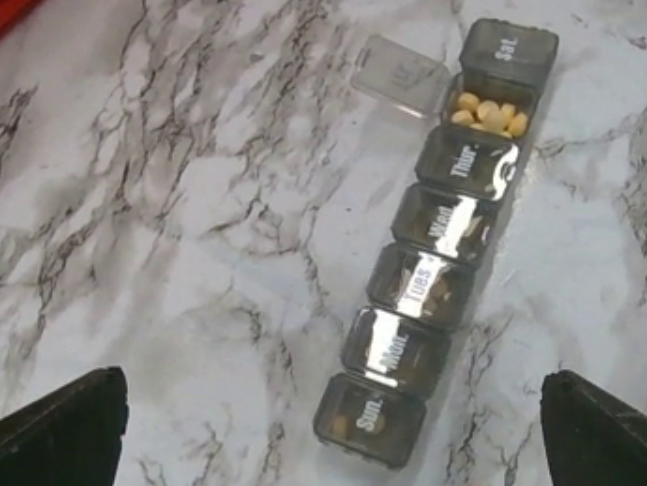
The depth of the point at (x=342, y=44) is 36.9cm.
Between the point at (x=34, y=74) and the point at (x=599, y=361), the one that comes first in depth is the point at (x=599, y=361).
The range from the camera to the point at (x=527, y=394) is 28.9cm.
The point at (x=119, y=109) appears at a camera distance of 38.0cm.
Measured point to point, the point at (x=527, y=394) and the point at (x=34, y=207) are 24.9cm apart.
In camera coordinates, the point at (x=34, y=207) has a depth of 36.7cm.
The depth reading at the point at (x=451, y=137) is 31.2cm.
